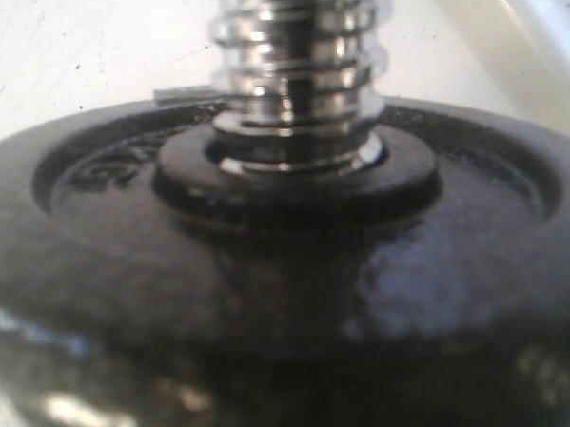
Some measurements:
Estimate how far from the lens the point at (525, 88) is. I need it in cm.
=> 17.5 centimetres
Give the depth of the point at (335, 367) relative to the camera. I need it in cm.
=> 5.4 centimetres
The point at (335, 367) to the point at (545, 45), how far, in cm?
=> 17.0 centimetres
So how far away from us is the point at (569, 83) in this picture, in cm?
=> 17.5 centimetres
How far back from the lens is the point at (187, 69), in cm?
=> 17.1 centimetres
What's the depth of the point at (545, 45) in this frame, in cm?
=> 17.3 centimetres
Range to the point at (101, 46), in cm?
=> 17.0 centimetres
